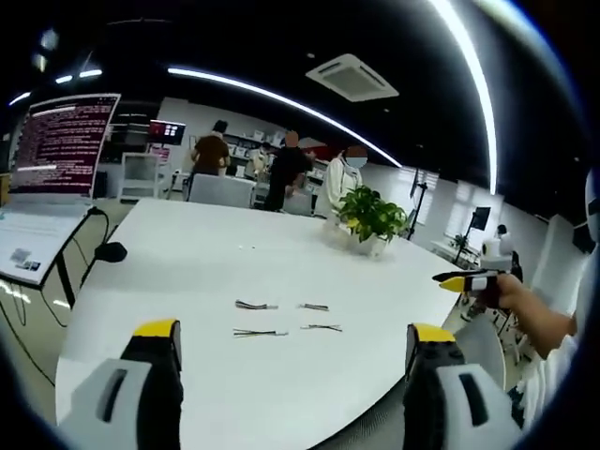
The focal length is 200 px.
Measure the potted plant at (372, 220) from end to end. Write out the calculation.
Actual span ≈ 31.4 cm
Edges: (353, 189), (386, 242)
Span in the image = √((386 - 353)² + (242 - 189)²) = 62 px
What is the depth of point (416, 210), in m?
2.18
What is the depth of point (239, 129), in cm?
494.4
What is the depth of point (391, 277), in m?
0.77
